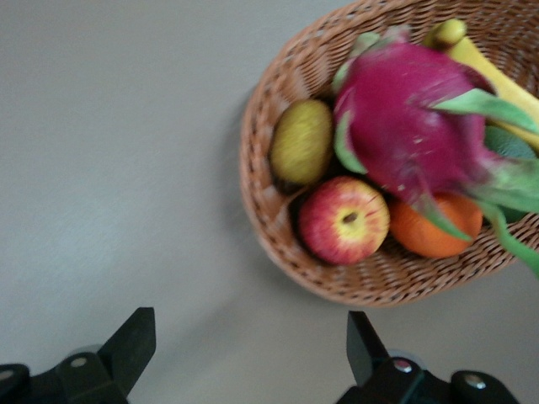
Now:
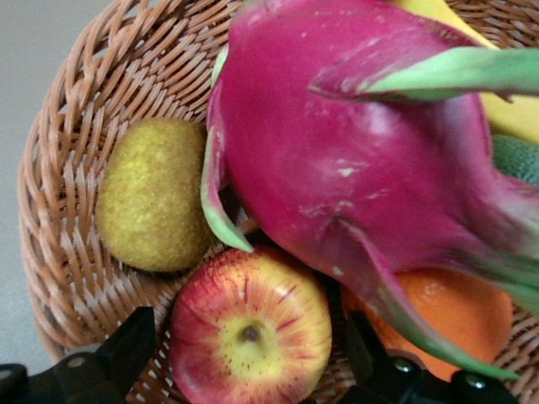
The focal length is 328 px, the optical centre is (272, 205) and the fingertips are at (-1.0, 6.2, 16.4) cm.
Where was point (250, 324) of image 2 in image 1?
[352, 212]
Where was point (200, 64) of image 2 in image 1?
[324, 68]
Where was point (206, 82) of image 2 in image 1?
[324, 80]
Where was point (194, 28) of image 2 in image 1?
[329, 49]
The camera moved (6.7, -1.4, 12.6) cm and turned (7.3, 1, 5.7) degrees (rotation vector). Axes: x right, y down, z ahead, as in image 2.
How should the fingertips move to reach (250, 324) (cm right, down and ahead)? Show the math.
Match in image 1: (352, 212)
Lens distortion: small
Without the rotation = (352, 212) rotated by (-7.3, -1, -5.7) degrees = (349, 246)
Shift in x = 349 - 250 = 99 px
Pixels from centre = 349 - 272 = 77 px
Depth = (focal length · move right - pixels from centre · move ahead) / shift = (328 · 6.7 - 77 · 12.6) / 99 = (2197.6 - 970.2) / 99 = 1227.4 / 99 = 12.4 cm
Right of the camera = (x - centre x) · depth / focal length = (250 - 272) · 12.4 / 328 = -0.8 cm
Down from the camera = (y - centre y) · depth / focal length = (324 - 205) · 12.4 / 328 = 4.5 cm
From the fingertips = (right, down, depth) - fingertips = (-0.8, 4.5, 12.4) - (-1.0, 6.2, 16.4) = (0.2, -1.7, -4.0) cm
Is that point where the fingertips would close? no
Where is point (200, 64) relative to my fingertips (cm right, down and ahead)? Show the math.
Match in image 1: (324, 68)
Lens distortion: small
Without the rotation = (324, 68) rotated by (-7.3, -1, -5.7) degrees = (305, 111)
Shift in x = 305 - 200 = 105 px
Pixels from centre = 305 - 272 = 33 px
Depth = (focal length · move right - pixels from centre · move ahead) / shift = (328 · 6.7 - 33 · 12.6) / 105 = (2197.6 - 415.8) / 105 = 1781.8 / 105 = 17.0 cm
Right of the camera = (x - centre x) · depth / focal length = (200 - 272) · 17.0 / 328 = -3.7 cm
Down from the camera = (y - centre y) · depth / focal length = (64 - 205) · 17.0 / 328 = -7.3 cm
From the fingertips = (right, down, depth) - fingertips = (-3.7, -7.3, 17.0) - (-1.0, 6.2, 16.4) = (-2.7, -13.5, 0.6) cm
Is that point where the fingertips would close? no
